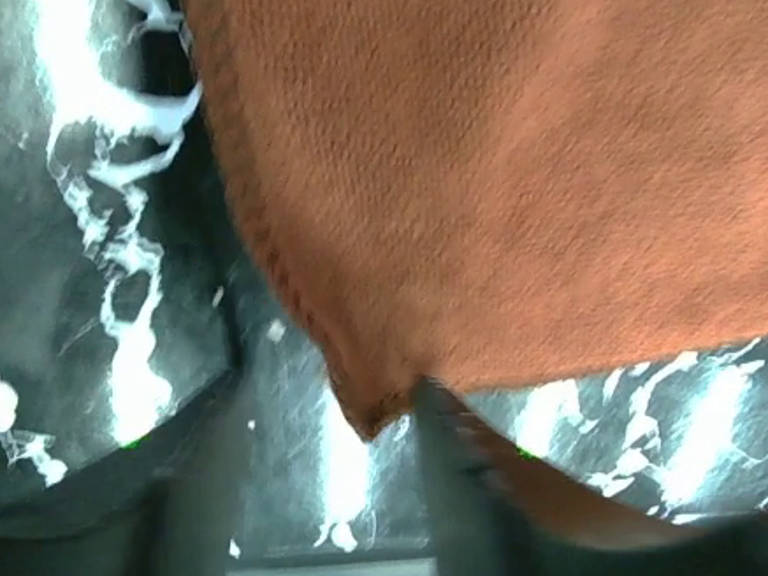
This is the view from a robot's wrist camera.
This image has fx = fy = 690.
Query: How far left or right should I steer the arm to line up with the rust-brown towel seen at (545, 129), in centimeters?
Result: It comes to 3.9 centimeters right.
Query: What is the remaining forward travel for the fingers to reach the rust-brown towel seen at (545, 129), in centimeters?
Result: Something like 2.3 centimeters.
